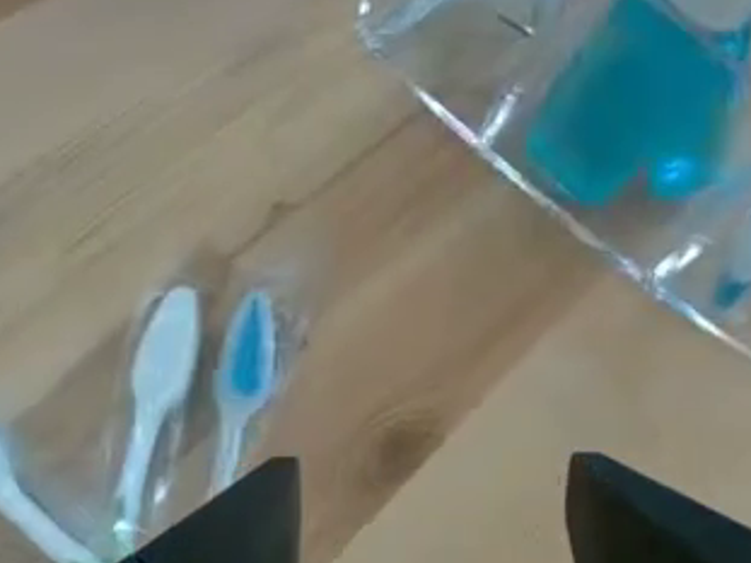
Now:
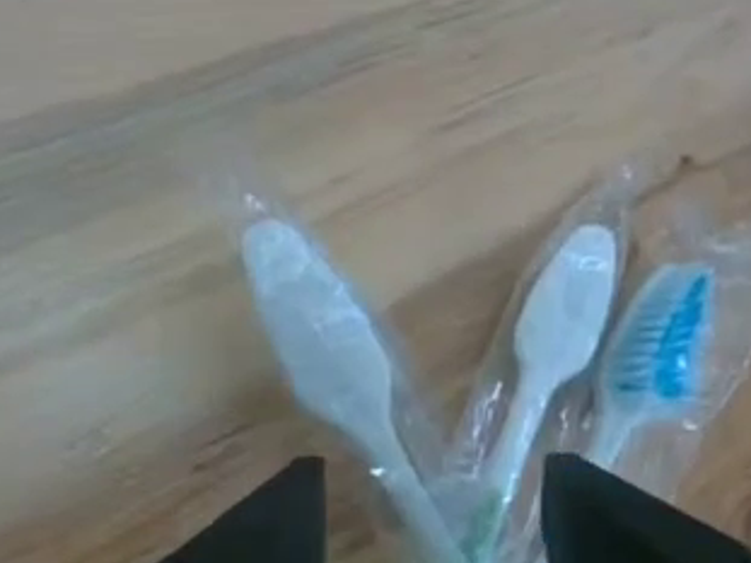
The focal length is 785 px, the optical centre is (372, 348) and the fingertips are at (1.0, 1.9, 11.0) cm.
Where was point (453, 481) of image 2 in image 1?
[105, 500]
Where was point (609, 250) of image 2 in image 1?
[191, 302]
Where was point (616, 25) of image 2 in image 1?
[209, 119]
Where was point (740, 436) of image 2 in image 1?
[361, 398]
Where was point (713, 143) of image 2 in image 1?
[301, 185]
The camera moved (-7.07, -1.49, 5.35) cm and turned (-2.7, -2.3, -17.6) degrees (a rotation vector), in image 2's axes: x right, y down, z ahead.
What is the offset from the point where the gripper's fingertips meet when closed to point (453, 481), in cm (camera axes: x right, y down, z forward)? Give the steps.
Match in image 1: (105, 500)
Lens distortion: small
Corrected for the turn = (105, 500) rotated by (2.7, 2.3, 17.6) degrees = (114, 380)
Disparity in x = 114 - 453 = -339 px
Pixels from centre = 114 - 372 = -258 px
Depth = (focal length * move right - pixels from centre * move ahead) / disparity = (785 * (-7.07) - (-258) * 5.35) / (-339) = (-5549.95 - (-1380.3)) / (-339) = -4169.65 / (-339) = 12.3 cm
Right of the camera = (x - centre x) * depth / focal length = (453 - 372) * 12.3 / 785 = 1.3 cm
Down from the camera = (y - centre y) * depth / focal length = (481 - 348) * 12.3 / 785 = 2.1 cm
From the fingertips = (right, down, depth) - fingertips = (1.3, 2.1, 12.3) - (1.0, 1.9, 11.0) = (0.3, 0.2, 1.3) cm
Would closing now pinch that exact spot? maybe
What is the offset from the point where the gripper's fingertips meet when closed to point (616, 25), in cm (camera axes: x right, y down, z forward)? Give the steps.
Match in image 1: (209, 119)
Lens distortion: small
Corrected for the turn = (209, 119) rotated by (2.7, 2.3, 17.6) degrees = (322, 46)
Disparity in x = 322 - 616 = -294 px
Pixels from centre = 322 - 372 = -50 px
Depth = (focal length * move right - pixels from centre * move ahead) / disparity = (785 * (-7.07) - (-50) * 5.35) / (-294) = (-5549.95 - (-267.5)) / (-294) = -5282.45 / (-294) = 18.0 cm
Right of the camera = (x - centre x) * depth / focal length = (616 - 372) * 18.0 / 785 = 5.6 cm
Down from the camera = (y - centre y) * depth / focal length = (25 - 348) * 18.0 / 785 = -7.4 cm
From the fingertips = (right, down, depth) - fingertips = (5.6, -7.4, 18.0) - (1.0, 1.9, 11.0) = (4.6, -9.3, 7.0) cm
Would closing now pinch that exact spot? no
